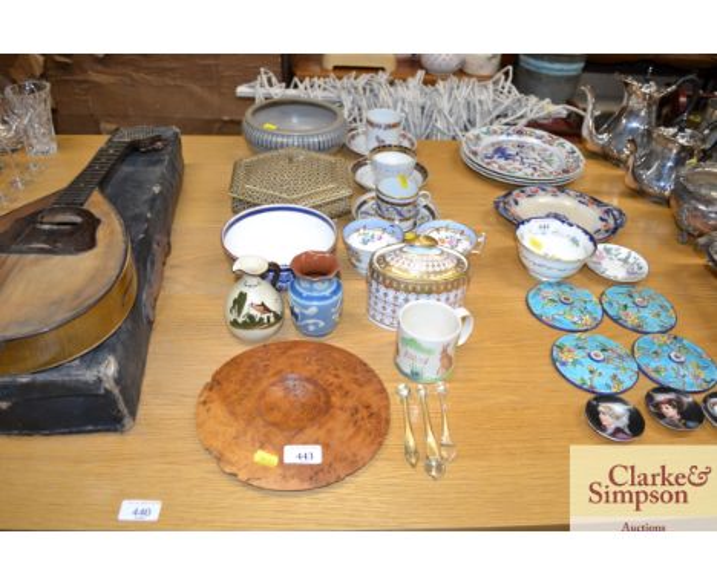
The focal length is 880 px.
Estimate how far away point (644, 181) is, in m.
1.53
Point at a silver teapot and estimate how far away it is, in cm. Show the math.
Pixel: (628, 117)
Edges: (586, 146), (693, 75)
Span in pixels = sqrt((693 - 586)^2 + (146 - 75)^2) = 128 px
Actual span ≈ 23.3 cm
Distance = focal length * actual span / span in pixels = 880 * 23.3 / 128 = 160.2 cm
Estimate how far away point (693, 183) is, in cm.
142.1
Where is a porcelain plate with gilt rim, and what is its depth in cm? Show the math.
Pixel: (561, 207)
Edges: (495, 198), (624, 221)
Span in pixels = sqrt((624 - 495)^2 + (221 - 198)^2) = 131 px
Actual span ≈ 22.2 cm
Distance = focal length * actual span / span in pixels = 880 * 22.2 / 131 = 149.1 cm
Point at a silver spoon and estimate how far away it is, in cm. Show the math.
Pixel: (431, 443)
Edges: (420, 385), (437, 478)
Span in pixels = sqrt((437 - 420)^2 + (478 - 385)^2) = 95 px
Actual span ≈ 11.8 cm
Distance = focal length * actual span / span in pixels = 880 * 11.8 / 95 = 109.3 cm
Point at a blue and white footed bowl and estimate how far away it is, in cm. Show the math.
Pixel: (279, 235)
Edges: (222, 236), (336, 233)
Span in pixels = sqrt((336 - 222)^2 + (236 - 233)^2) = 114 px
Actual span ≈ 17.8 cm
Distance = focal length * actual span / span in pixels = 880 * 17.8 / 114 = 137.4 cm
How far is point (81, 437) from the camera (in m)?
1.11
